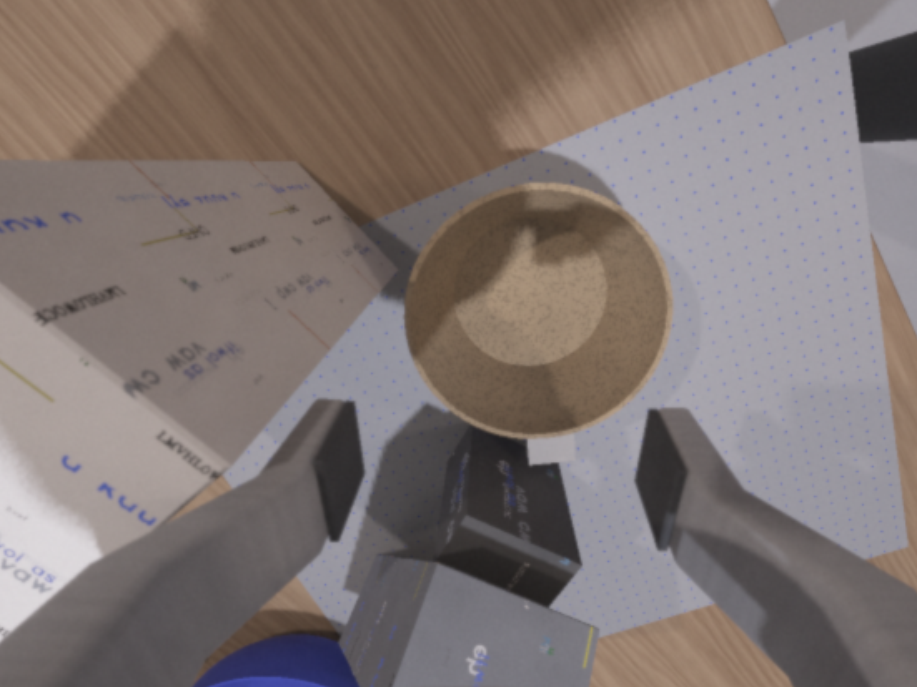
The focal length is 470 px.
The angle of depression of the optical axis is 68 degrees.
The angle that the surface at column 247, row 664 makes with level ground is 82 degrees.
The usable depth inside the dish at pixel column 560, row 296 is 43 millimeters.
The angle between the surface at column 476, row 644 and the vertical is 42 degrees.
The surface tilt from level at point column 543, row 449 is 0 degrees.
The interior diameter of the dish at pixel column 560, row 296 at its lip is 106 millimeters.
